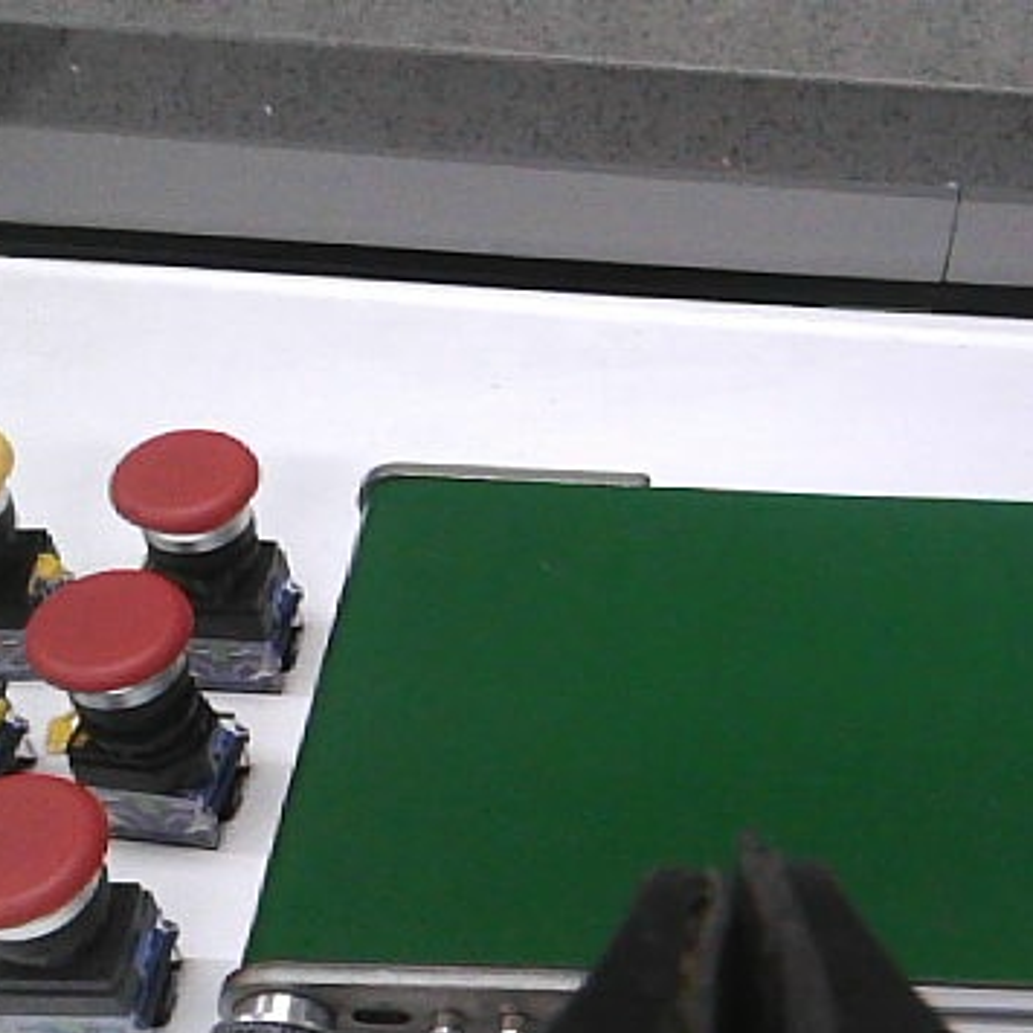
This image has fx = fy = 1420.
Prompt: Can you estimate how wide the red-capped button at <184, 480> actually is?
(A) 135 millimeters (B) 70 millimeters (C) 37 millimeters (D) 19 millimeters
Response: C

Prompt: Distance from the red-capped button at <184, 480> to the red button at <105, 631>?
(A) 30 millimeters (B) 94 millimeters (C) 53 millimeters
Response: C

